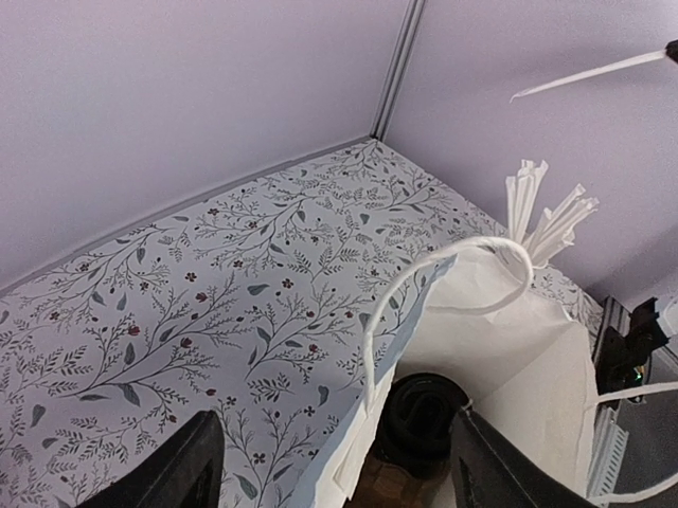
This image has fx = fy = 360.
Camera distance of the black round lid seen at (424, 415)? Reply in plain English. That's 11.5 inches.
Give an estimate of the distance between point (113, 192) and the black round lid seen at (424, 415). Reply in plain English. Just about 20.6 inches.
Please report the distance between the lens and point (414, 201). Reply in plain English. I'd say 29.2 inches.
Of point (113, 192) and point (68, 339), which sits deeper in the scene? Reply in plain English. I'd go with point (113, 192).
